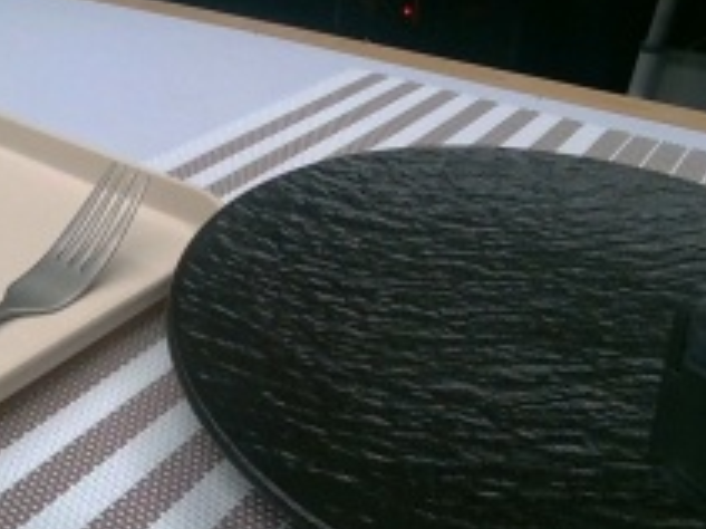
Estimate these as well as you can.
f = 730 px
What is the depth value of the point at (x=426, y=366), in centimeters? 20.1 centimeters
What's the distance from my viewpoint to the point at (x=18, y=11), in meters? 0.534 meters
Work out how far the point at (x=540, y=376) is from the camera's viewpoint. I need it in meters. 0.202 meters
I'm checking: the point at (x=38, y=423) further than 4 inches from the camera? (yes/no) Yes
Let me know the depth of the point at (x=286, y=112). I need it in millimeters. 383 millimeters
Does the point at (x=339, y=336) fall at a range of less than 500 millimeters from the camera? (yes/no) Yes
